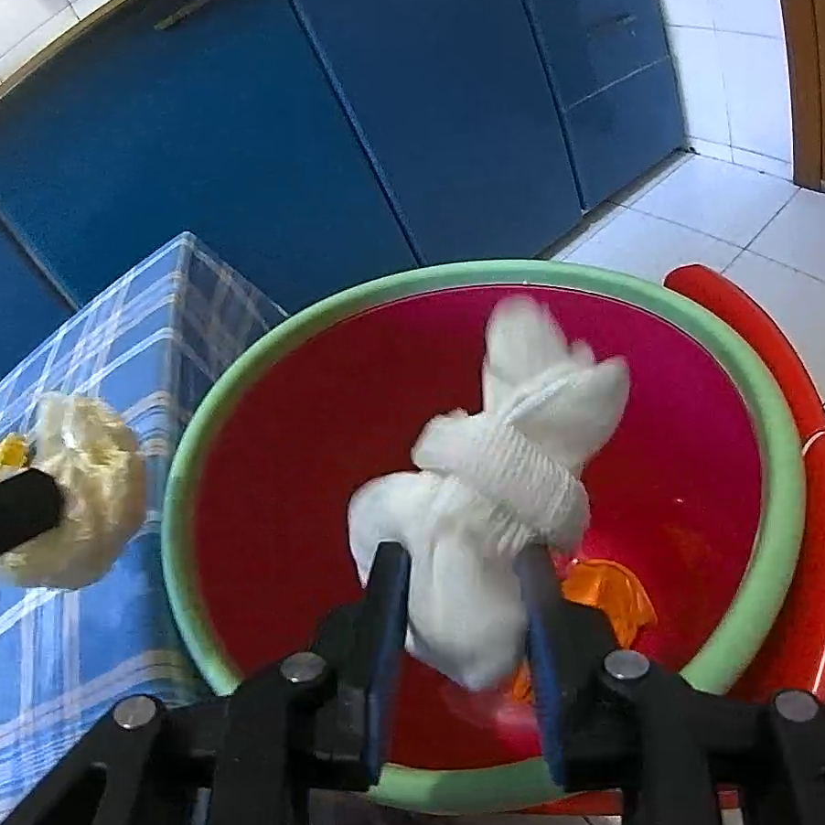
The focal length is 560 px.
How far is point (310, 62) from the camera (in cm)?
63.7
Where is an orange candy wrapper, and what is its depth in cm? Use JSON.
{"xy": [603, 584], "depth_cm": 37.0}
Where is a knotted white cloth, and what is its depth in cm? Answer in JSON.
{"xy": [496, 486], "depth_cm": 11.8}
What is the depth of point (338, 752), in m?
0.07
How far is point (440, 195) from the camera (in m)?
0.88
